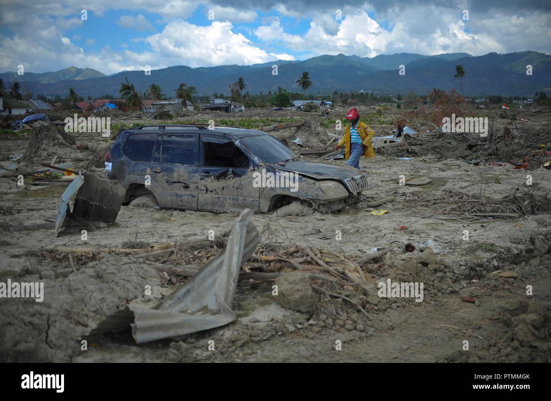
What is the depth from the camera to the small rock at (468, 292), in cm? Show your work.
Edges: (458, 292), (478, 291)
Physical size across the view ≈ 23.3 cm
Apparent size = √((478 - 458)² + (292 - 291)²) = 20 px
Focal length ≈ 430 px
Depth = focal length × physical size / apparent size = 430 × 23.3 / 20 = 500.9 cm
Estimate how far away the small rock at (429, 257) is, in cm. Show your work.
Edges: (419, 257), (438, 257)
Physical size across the view ≈ 24.9 cm
Apparent size = 438 - 419 = 19 px
Depth = focal length × physical size / apparent size = 430 × 24.9 / 19 = 563.5 cm
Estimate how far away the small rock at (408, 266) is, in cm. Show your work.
Edges: (398, 268), (418, 268)
Physical size across the view ≈ 24.1 cm
Apparent size = 418 - 398 = 20 px
Depth = focal length × physical size / apparent size = 430 × 24.1 / 20 = 518.1 cm
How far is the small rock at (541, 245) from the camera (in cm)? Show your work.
Edges: (541, 239), (541, 254)
Physical size across the view ≈ 23.2 cm
Apparent size = 254 - 239 = 15 px
Depth = focal length × physical size / apparent size = 430 × 23.2 / 15 = 665.1 cm
